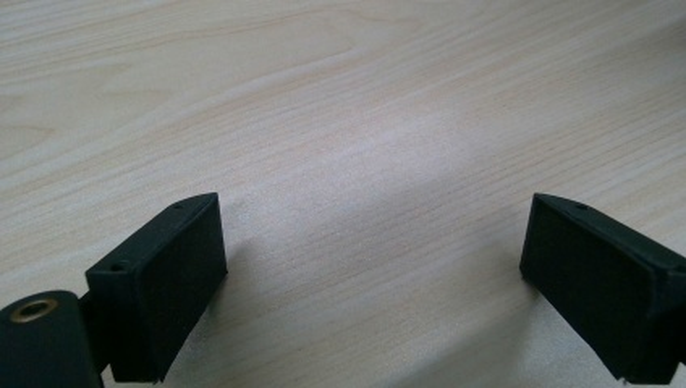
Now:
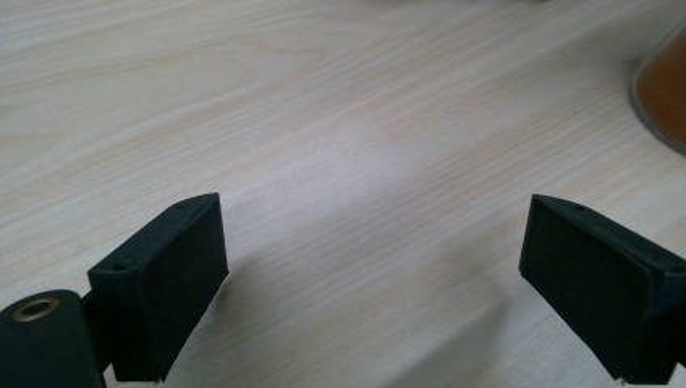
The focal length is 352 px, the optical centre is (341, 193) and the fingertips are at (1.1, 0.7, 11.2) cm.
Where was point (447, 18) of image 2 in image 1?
out of view
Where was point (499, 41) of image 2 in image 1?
[606, 15]
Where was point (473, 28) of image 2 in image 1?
[578, 2]
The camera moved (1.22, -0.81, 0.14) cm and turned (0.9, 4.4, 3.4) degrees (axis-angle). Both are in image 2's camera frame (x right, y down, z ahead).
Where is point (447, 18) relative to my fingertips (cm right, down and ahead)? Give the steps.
In image 1: out of view, so can't triangulate
Depth ≈ 13.7 cm
Right of the camera = (x − centre x) × depth ÷ focal length = (447 − 341) × 13.7 ÷ 352 = 4.1 cm
Down from the camera = (y − centre y) × depth ÷ focal length = (18 − 193) × 13.7 ÷ 352 = -6.8 cm
From the fingertips = (right, down, depth) − fingertips = (4.1, -6.8, 13.7) − (1.1, 0.7, 11.2) = (3.0, -7.5, 2.5) cm
Between the fingers? no
